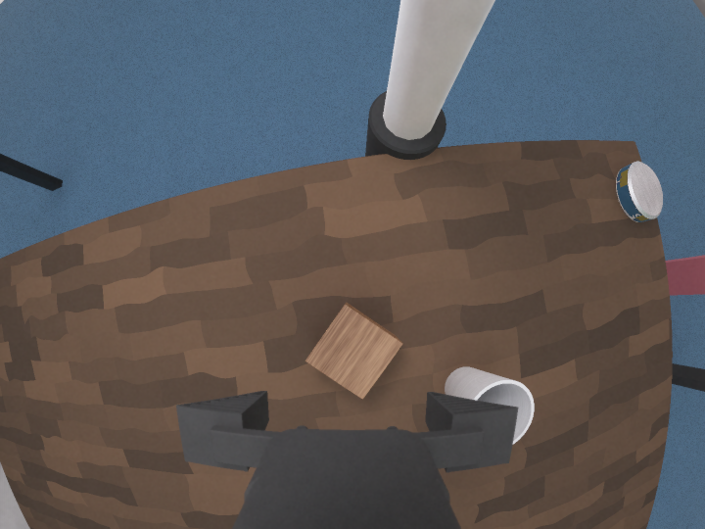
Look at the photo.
Input: Looking at this photo, is the spot at (611, 268) or the cup seen at (500, 394) farther from where the picture was taken?
Output: spot at (611, 268)
Input: nearer the camera? the spot at (577, 64) or the spot at (629, 188)
Output: spot at (629, 188)
Input: Along the viewing direction, how far away is the can seen at (638, 192), in inches? No need to be exact.
Output: 13
Input: Looking at this photo, what's the depth of the cube seen at (354, 351), in inches? No need to be exact.
Output: 11
Input: I need to know which is nearer the camera, the spot at (210, 519) or the spot at (330, 121).
Output: spot at (210, 519)
Input: Find the distance between the spot at (489, 355) and the camera. Answer in inches. No need to be exact.
Output: 13
Input: Depth of the spot at (219, 42) from the viewer, in inches? No need to be exact.
Output: 49
